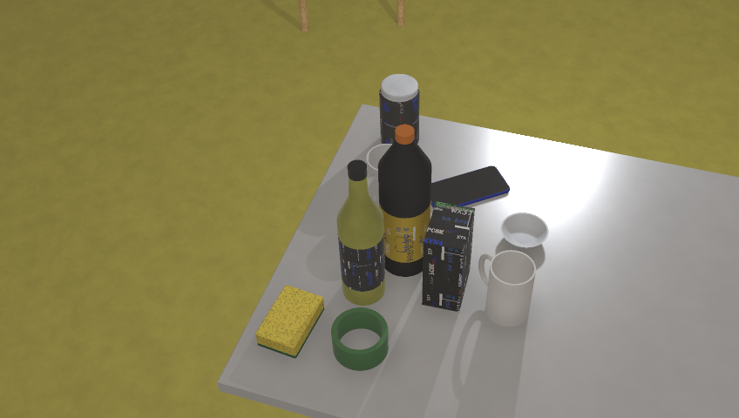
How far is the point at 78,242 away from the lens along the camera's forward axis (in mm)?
2801

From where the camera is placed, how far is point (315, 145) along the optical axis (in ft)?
10.086

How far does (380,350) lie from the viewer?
1449mm

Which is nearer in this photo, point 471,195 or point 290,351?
point 290,351

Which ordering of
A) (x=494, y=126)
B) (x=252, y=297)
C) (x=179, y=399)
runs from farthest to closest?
(x=494, y=126) → (x=252, y=297) → (x=179, y=399)

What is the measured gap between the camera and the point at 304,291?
1.541 meters

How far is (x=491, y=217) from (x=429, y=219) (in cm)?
20.6

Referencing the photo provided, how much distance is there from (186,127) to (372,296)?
179.6 centimetres

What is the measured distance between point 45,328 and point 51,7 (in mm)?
1678

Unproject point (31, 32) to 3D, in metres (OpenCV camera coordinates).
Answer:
(-1.355, -0.708, 3.584)

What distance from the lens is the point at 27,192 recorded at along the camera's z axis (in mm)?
2959

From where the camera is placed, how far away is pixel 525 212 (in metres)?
1.665

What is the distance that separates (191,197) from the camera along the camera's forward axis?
9.588 feet

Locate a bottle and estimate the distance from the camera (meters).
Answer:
(361, 240), 1.433 meters

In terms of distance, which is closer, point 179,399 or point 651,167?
point 651,167

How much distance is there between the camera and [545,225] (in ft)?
5.384

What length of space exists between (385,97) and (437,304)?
433mm

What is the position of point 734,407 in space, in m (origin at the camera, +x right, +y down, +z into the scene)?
(0.571, 0.312, 1.399)

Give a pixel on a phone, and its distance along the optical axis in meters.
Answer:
(470, 187), 1.736 meters
